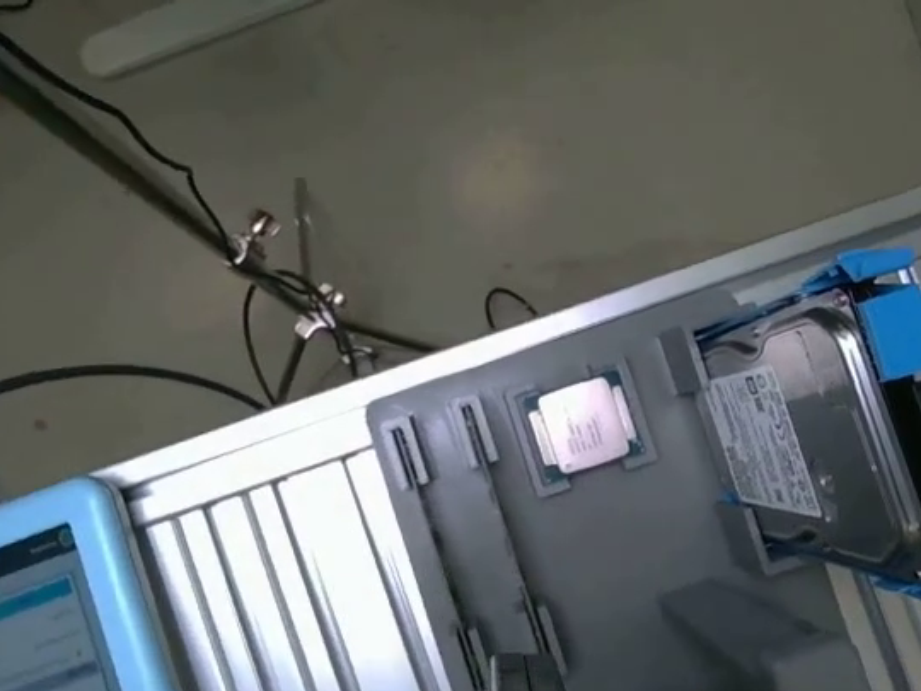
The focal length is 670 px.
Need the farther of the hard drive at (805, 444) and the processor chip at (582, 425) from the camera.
The processor chip

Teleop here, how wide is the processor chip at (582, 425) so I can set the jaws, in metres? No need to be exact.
About 0.05 m

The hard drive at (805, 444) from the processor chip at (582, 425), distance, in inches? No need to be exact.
About 4 in

